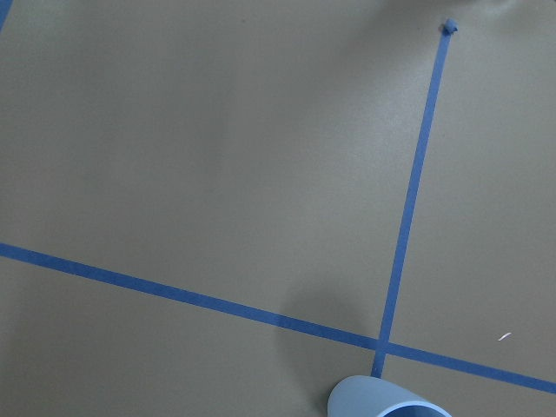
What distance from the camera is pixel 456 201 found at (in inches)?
15.51

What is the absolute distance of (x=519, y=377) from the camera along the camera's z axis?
385 mm

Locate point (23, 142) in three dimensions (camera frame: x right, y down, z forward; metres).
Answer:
(-0.211, -0.056, 0.333)

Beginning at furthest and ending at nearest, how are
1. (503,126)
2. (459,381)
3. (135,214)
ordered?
(503,126) → (459,381) → (135,214)

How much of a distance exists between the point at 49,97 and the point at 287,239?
236 mm

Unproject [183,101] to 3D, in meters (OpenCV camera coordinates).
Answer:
(-0.084, -0.098, 0.360)

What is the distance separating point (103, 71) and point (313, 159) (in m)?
0.199

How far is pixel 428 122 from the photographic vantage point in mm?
398

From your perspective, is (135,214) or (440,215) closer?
(135,214)

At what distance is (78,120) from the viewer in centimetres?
34.3

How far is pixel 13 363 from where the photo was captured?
0.314 meters

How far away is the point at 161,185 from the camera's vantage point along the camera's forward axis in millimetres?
348

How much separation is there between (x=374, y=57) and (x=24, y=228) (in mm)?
349

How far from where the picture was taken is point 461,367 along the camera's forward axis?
37.6cm

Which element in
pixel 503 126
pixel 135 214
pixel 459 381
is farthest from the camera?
pixel 503 126

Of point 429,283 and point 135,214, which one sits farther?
point 429,283

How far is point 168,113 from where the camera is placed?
357mm

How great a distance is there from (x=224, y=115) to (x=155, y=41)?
3.54 inches

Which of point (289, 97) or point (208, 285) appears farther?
point (289, 97)

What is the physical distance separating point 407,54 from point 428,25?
0.135ft

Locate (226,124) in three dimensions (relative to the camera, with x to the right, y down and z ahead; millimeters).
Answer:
(-47, -78, 364)

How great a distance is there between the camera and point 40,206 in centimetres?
33.0

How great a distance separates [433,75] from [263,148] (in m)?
0.191
